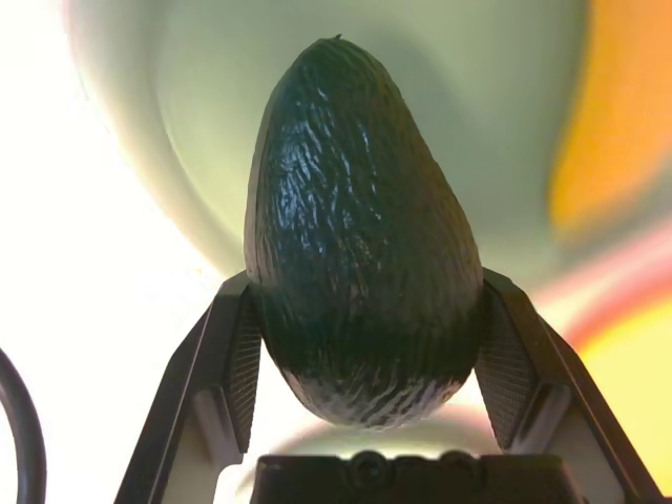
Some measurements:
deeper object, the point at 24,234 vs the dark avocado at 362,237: point at 24,234
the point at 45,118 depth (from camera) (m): 0.16
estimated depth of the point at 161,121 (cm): 16
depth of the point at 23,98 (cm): 16
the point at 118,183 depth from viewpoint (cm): 17
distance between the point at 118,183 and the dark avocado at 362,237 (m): 0.13
